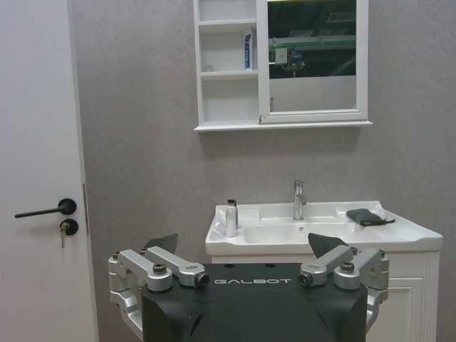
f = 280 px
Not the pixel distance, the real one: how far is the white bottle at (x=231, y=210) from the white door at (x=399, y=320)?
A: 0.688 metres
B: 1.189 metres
A
